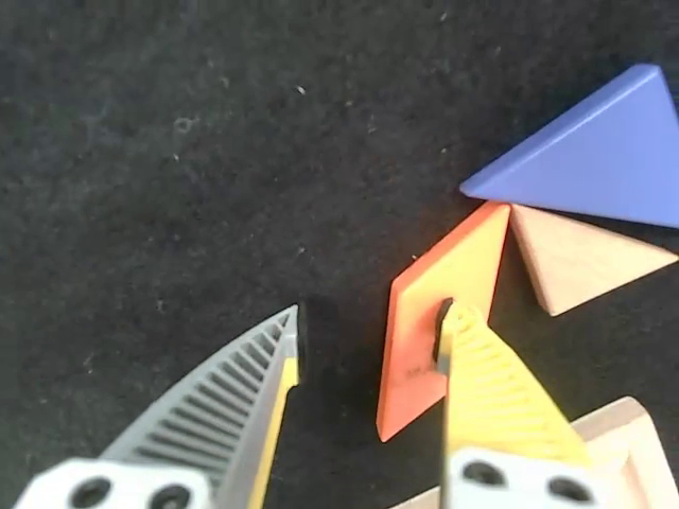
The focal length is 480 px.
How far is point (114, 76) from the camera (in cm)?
10.2
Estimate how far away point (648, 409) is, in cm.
15.1
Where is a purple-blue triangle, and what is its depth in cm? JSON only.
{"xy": [594, 160], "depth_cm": 11.1}
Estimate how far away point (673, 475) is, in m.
0.17
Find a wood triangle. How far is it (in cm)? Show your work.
Position in the image: (578, 261)
Endpoints: (572, 307), (597, 227)
Size in pixels = √((597 − 572)² + (307 − 227)²) = 84 px
Real size ≈ 2.2 cm
Depth = focal length × real size / size in pixels = 480 × 2.2 / 84 = 12.6 cm
